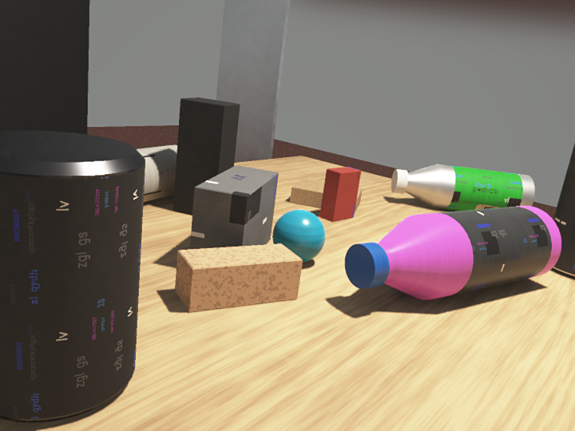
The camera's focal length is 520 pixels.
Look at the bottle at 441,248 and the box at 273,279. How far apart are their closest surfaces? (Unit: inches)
1.2
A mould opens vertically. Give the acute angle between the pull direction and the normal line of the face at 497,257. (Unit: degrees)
78
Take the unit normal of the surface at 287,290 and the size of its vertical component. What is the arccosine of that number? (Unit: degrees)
90
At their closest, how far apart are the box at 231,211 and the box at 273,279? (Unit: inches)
0.4
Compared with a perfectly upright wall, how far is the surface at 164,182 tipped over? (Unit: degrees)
5
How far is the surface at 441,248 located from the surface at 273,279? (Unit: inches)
4.5
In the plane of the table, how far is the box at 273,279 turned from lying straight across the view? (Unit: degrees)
28
